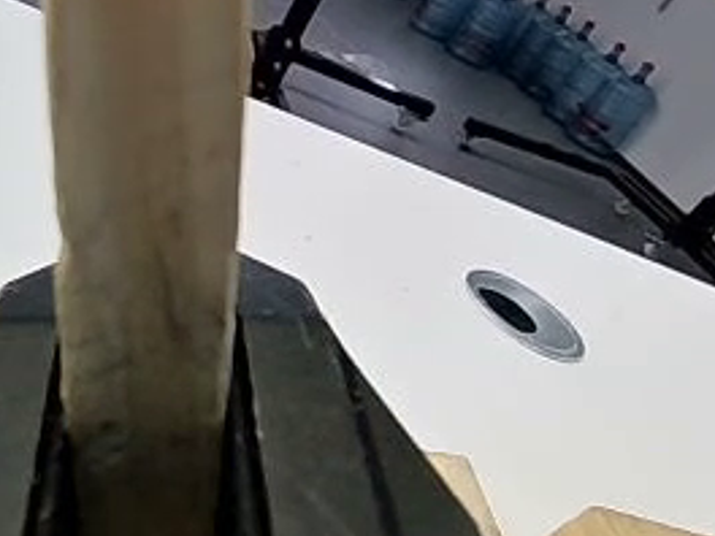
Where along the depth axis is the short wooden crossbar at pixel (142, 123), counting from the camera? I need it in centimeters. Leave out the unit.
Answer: 5.5
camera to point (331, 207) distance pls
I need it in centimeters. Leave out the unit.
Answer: 38.8
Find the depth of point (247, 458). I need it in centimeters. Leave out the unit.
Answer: 6.1
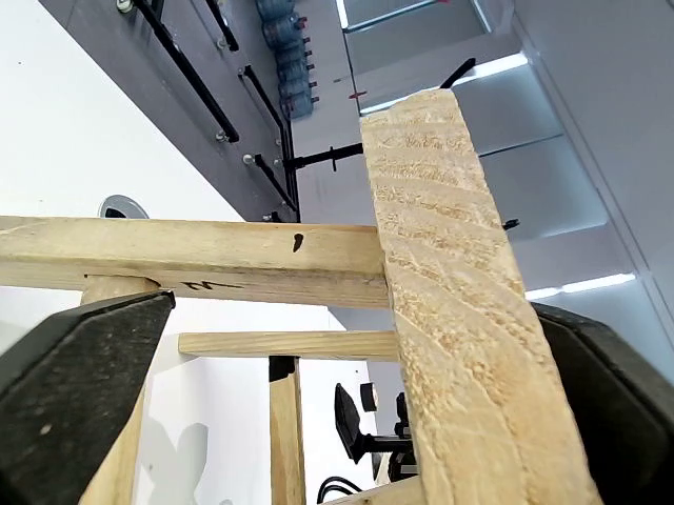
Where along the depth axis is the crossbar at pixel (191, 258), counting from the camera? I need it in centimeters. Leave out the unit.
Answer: 9.2
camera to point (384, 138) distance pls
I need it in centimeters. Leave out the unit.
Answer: 9.0
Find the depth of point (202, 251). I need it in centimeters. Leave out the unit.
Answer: 9.2
